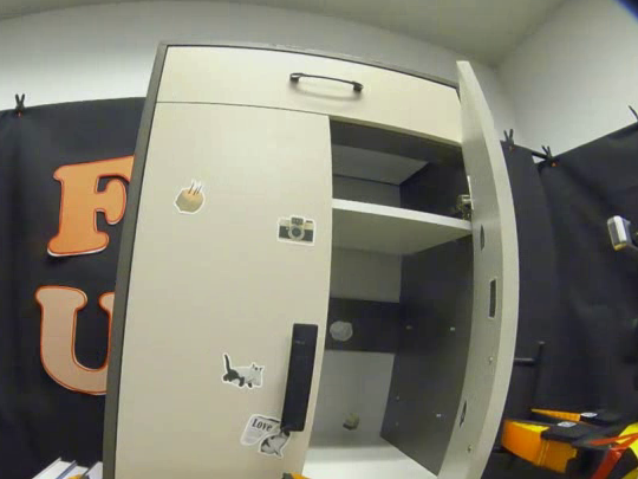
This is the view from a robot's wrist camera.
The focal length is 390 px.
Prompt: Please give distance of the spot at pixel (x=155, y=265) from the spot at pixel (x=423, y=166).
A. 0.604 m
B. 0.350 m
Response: A

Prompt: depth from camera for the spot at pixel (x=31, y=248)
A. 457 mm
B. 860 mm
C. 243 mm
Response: B

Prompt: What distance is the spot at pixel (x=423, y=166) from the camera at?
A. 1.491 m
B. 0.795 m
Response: B

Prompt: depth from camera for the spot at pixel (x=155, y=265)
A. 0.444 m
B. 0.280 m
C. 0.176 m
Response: A

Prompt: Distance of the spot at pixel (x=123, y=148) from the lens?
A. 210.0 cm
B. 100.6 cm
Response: B

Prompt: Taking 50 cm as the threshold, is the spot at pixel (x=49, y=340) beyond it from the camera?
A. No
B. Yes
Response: B

